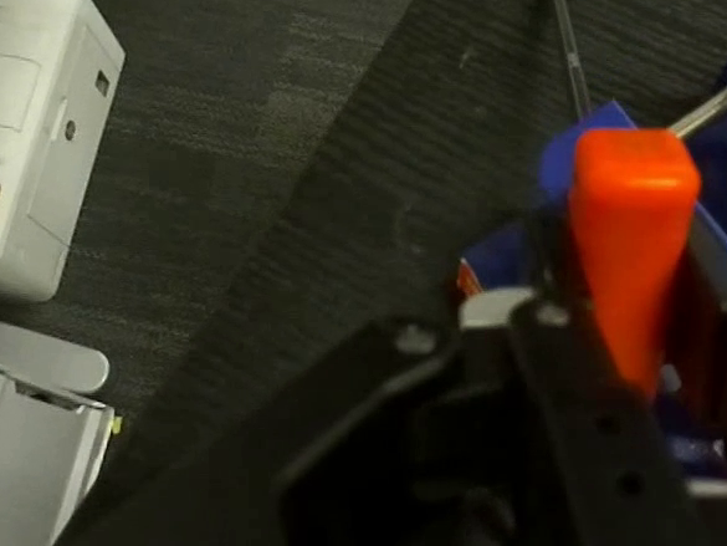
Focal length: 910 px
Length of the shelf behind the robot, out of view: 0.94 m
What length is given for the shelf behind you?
0.94 m
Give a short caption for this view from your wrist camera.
Gripper beside a bright orange object
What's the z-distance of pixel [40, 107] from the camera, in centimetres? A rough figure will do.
Approximately 121 centimetres.
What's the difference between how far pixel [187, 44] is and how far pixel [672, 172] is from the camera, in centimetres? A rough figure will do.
Approximately 132 centimetres.
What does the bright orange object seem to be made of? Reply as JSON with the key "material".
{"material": "plastic"}
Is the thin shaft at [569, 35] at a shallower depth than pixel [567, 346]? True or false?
False.
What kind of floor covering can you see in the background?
dark grey carpet
